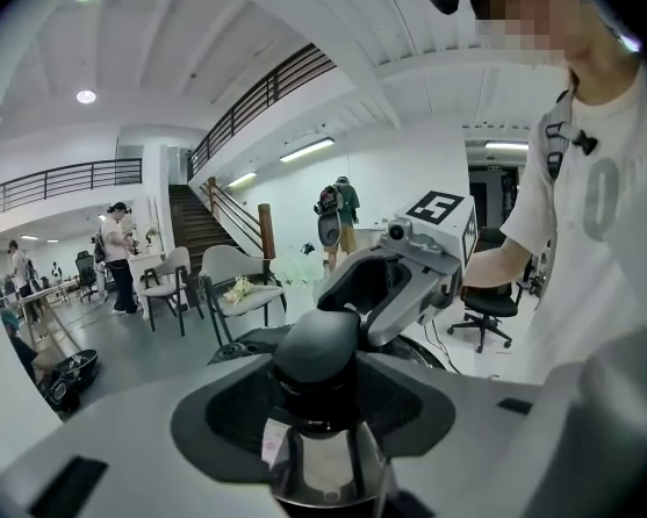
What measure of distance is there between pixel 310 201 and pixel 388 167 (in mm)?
1707

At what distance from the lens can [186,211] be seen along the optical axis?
3.413m

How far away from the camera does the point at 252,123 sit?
8.214ft

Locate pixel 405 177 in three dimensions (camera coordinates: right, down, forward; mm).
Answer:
(1348, -1342, 2625)

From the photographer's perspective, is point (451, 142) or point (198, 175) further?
point (198, 175)

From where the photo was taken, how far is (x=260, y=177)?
438.4 cm

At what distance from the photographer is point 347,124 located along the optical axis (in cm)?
271.0

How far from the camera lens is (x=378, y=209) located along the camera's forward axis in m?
2.989

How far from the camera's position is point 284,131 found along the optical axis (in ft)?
8.276

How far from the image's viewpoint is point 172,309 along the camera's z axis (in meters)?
1.564

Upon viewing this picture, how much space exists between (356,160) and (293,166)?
1.524 meters

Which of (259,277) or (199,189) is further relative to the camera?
(199,189)

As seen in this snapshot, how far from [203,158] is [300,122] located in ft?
11.595

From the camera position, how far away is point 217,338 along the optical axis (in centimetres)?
103.6

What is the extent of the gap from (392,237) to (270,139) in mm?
3418

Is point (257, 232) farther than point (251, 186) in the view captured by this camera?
No

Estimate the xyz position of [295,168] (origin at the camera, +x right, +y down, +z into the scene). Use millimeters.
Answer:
(-611, -2060, 3746)
